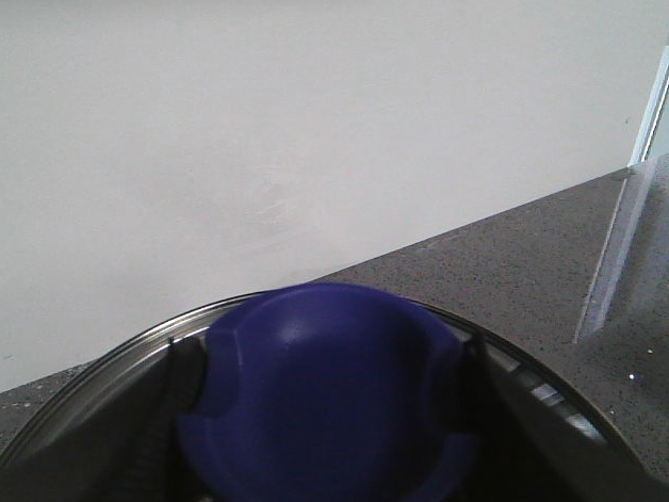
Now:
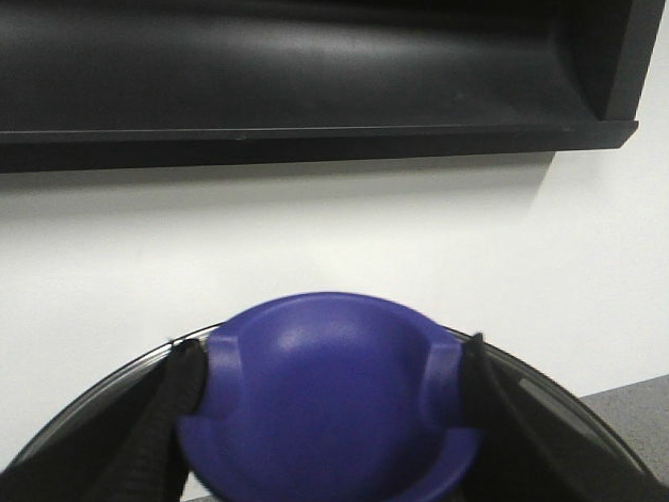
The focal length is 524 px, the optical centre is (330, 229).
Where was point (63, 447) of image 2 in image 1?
on the gripper
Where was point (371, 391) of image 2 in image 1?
moved
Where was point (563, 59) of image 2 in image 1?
out of view
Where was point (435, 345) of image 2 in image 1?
moved
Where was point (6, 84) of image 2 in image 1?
out of view
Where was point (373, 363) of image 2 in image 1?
moved
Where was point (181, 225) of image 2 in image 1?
out of view
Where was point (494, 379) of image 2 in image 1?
on the gripper
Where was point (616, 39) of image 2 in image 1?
out of view
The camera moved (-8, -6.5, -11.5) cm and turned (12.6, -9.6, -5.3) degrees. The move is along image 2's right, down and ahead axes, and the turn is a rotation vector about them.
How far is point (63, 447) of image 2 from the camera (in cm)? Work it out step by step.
Match in image 1: it moves with the camera, so can't triangulate
Depth ≈ 7.0 cm
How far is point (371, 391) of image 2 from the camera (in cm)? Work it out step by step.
Match in image 1: it moved, so can't triangulate
Depth ≈ 11.4 cm
